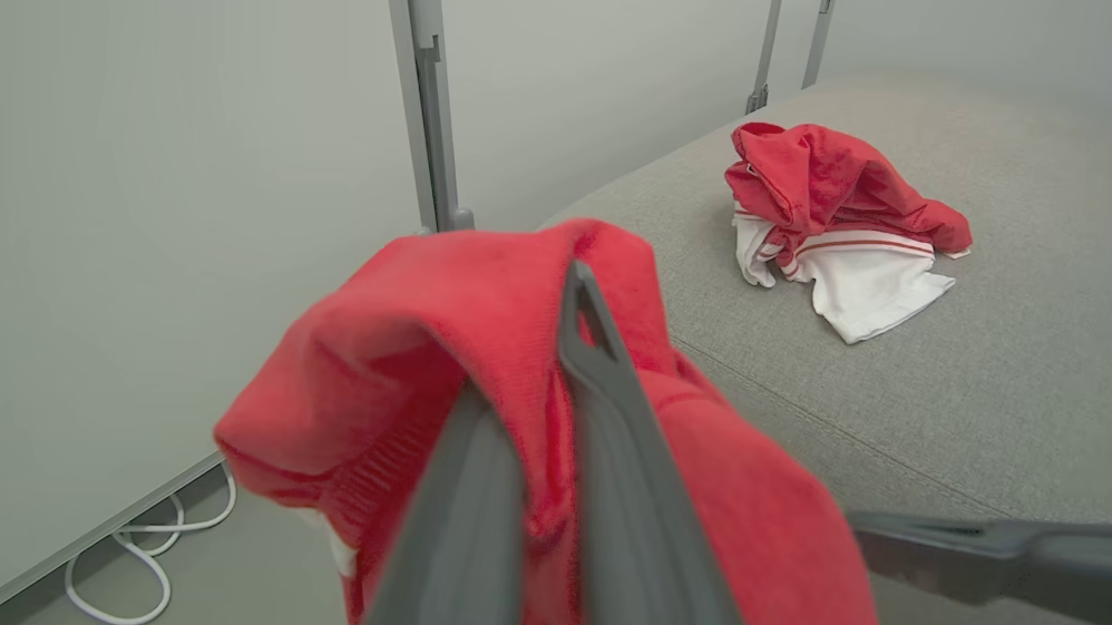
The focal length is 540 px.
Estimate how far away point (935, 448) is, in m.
0.348
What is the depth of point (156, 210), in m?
0.520
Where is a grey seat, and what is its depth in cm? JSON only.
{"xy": [971, 417], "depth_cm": 35.6}
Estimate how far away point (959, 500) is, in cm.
32.8
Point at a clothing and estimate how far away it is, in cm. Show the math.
Location: (832, 216)
Opposite edges: (732, 166), (940, 294)
Span in the image = sqrt((940 - 732)**2 + (294 - 166)**2) = 244 px
True span ~ 20.0 cm
Distance from the camera = focal length * true span / span in the image = 540 * 20.0 / 244 = 44.3 cm
